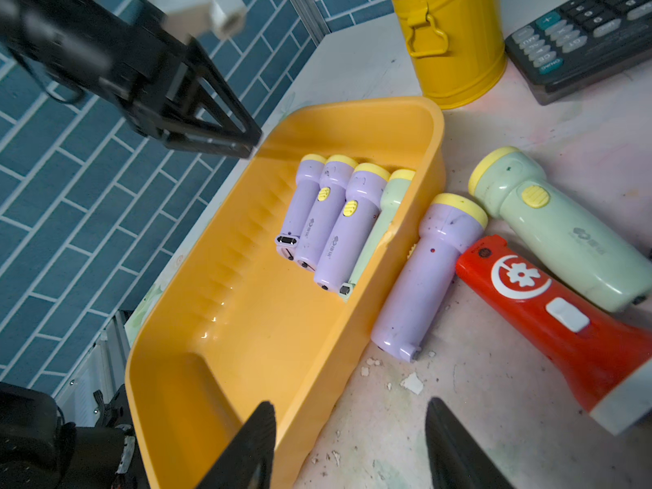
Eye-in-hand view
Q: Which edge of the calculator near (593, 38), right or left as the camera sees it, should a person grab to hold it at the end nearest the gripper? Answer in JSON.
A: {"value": "left"}
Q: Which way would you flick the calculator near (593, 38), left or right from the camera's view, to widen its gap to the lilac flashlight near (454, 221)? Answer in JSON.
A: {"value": "right"}
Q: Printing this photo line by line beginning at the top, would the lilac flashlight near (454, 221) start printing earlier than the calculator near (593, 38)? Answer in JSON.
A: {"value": "no"}
